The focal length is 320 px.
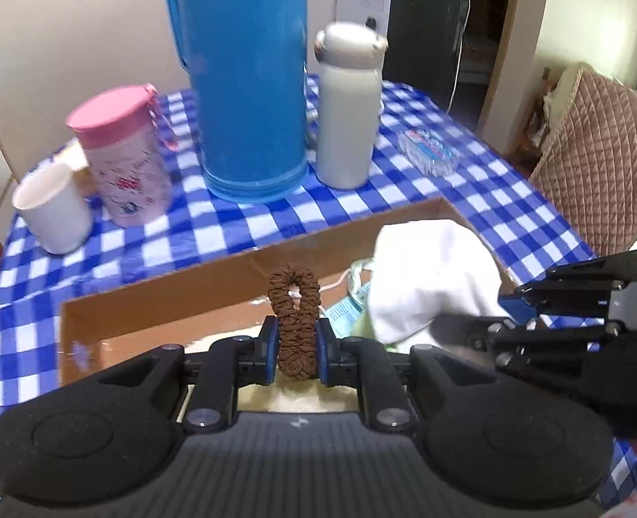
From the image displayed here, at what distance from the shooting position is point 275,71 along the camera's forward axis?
0.261m

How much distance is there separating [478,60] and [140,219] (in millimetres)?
3765

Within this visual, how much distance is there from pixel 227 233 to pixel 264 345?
0.229m

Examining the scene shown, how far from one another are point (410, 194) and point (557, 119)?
1.727 metres

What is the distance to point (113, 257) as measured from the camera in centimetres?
29.8

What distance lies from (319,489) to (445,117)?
25.34 inches

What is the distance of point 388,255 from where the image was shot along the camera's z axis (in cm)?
19.5

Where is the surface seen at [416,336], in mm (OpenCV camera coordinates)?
(61, 48, 189)

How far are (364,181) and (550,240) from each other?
0.885ft

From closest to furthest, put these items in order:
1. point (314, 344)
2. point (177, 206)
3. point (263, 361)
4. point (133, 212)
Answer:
point (263, 361)
point (314, 344)
point (133, 212)
point (177, 206)

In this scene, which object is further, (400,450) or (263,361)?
(263,361)

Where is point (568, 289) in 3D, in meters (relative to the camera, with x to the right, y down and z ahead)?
(0.136, 0.018, 0.137)

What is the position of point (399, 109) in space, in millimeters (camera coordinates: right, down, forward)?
(156, -280, 552)

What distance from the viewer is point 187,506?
36mm

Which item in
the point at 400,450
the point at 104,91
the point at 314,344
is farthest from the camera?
the point at 104,91

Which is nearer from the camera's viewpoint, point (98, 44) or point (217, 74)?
point (217, 74)

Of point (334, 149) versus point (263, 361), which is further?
point (334, 149)

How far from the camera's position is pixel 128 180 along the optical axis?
0.929 feet

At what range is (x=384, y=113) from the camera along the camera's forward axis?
20.81 inches

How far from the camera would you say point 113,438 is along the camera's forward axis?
4.6 centimetres

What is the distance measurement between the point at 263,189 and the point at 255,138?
0.205ft

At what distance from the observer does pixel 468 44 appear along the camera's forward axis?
8.697 feet

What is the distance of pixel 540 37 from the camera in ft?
3.812
